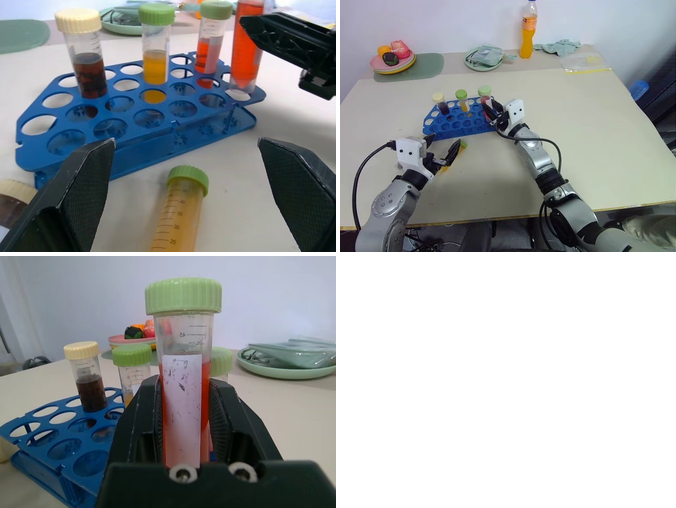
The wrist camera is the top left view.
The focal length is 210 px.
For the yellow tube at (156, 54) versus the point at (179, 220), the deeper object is the yellow tube at (156, 54).
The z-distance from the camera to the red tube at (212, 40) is 0.23 meters.
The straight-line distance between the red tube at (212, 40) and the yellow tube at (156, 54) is 0.07 meters.
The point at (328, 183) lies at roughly 0.06 meters from the camera.
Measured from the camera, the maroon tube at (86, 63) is 0.18 meters away.
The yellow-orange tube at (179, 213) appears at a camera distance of 0.14 meters.
